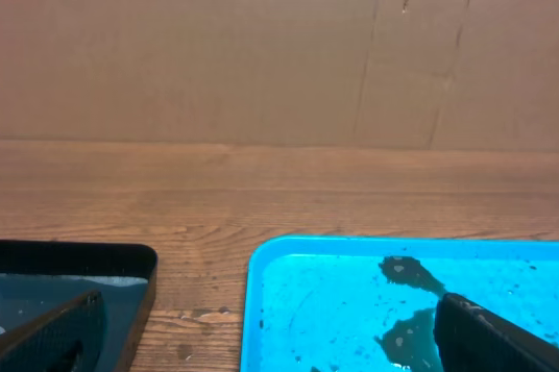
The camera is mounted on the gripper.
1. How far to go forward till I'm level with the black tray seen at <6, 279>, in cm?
Approx. 16.8 cm.
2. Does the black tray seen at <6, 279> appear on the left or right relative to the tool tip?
Left.
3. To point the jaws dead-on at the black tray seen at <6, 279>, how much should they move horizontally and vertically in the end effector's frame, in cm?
Left by 24.3 cm, then down by 13.9 cm.
